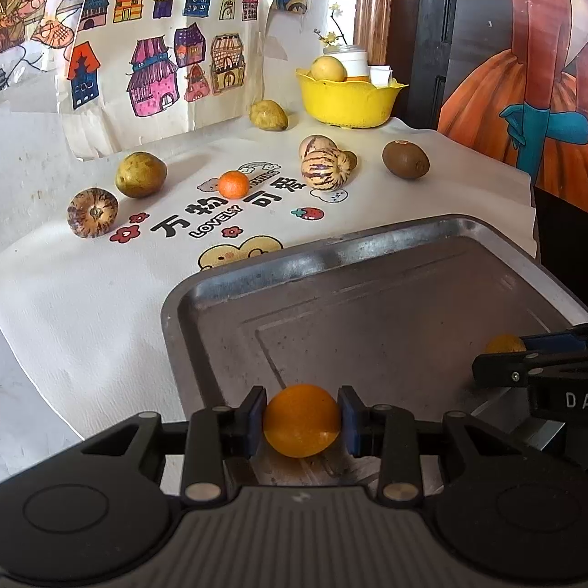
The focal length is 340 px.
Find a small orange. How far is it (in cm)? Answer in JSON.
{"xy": [302, 421], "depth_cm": 13.1}
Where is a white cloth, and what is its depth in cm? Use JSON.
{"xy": [75, 306], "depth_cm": 22.0}
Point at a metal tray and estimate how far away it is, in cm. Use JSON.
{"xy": [390, 311], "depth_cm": 22.8}
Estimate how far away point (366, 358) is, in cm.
20.0
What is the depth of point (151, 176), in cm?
32.1
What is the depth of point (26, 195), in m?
0.272
